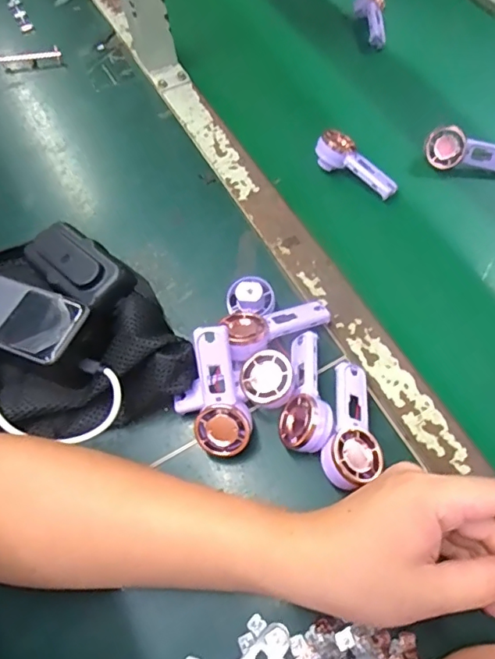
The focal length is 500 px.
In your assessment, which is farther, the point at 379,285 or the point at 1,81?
the point at 1,81

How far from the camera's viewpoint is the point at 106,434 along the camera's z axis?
402 mm

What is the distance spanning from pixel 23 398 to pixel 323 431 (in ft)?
0.74

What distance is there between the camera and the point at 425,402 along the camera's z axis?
1.266 ft

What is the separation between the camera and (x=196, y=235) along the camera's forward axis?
47.5 cm

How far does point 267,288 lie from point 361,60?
1.283ft

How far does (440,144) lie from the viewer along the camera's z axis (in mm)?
487

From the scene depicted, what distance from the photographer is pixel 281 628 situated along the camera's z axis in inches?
12.88

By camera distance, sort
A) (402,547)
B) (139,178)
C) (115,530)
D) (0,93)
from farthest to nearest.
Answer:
(0,93) → (139,178) → (115,530) → (402,547)

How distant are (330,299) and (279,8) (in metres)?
0.49

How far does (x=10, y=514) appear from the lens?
0.991 feet

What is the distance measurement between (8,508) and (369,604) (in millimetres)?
211

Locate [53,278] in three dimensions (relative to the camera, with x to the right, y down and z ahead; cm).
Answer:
(-15.9, -4.3, 42.3)

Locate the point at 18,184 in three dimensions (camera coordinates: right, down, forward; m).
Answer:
(-0.232, -0.148, 0.521)

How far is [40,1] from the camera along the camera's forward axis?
0.66m

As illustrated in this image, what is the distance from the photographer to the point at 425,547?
269 mm

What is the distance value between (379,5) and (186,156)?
336 millimetres

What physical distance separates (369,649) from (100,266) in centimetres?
33.2

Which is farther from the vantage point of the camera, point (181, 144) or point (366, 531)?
point (181, 144)

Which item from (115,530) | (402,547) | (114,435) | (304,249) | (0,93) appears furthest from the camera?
(0,93)

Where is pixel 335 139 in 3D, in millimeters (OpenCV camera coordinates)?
(89, -191, 495)

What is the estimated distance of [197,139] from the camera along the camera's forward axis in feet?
1.77

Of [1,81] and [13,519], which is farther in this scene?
[1,81]
